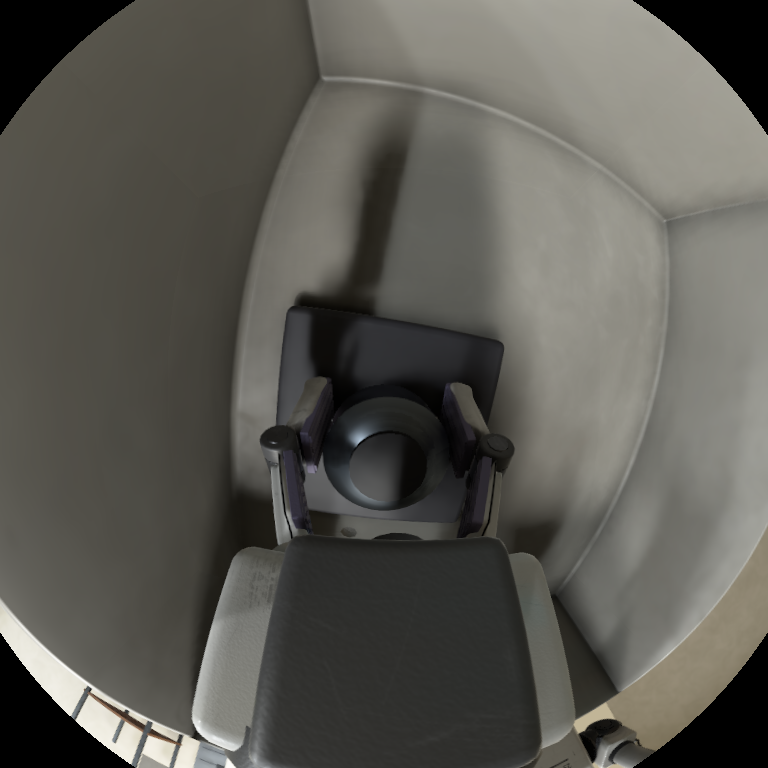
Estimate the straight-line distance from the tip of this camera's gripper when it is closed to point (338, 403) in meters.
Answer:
0.03

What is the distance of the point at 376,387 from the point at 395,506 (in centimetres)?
6.1

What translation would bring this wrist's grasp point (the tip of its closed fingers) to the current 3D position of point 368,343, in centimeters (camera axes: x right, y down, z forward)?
(-1.0, -3.6, 1.1)

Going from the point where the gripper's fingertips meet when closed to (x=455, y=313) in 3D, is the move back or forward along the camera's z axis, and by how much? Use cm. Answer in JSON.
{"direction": "forward", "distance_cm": 2.5}

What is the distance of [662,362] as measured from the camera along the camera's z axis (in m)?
0.17

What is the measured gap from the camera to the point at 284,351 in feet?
0.48

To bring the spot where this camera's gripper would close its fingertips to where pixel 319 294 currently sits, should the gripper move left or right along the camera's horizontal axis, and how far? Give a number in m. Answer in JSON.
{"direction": "left", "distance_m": 0.040}

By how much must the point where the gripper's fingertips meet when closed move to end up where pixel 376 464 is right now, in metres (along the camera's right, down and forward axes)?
(-0.005, 0.019, -0.024)

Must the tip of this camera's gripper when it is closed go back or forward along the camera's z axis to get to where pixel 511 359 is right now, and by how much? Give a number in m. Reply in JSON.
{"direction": "forward", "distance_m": 0.032}

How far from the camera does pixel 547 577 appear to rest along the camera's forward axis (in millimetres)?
219

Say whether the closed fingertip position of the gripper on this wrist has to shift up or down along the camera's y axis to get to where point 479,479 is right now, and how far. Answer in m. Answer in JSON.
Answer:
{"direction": "down", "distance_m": 0.018}

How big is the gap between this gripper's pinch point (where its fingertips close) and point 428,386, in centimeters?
3.2

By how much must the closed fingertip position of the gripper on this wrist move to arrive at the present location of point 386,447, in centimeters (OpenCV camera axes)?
(-0.1, 1.2, -2.5)

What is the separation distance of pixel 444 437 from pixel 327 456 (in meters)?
0.05

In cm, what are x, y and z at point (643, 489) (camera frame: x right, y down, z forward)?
(25.5, 10.3, 17.0)

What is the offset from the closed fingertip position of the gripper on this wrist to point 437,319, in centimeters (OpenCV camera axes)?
(3.0, -5.3, 2.5)

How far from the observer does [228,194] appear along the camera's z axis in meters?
0.10

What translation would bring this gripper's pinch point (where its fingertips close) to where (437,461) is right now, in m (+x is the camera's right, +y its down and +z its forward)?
(0.022, 0.021, -0.015)

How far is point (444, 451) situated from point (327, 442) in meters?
0.05

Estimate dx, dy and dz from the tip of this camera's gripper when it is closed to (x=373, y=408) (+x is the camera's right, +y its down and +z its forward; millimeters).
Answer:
(-6, -4, -19)
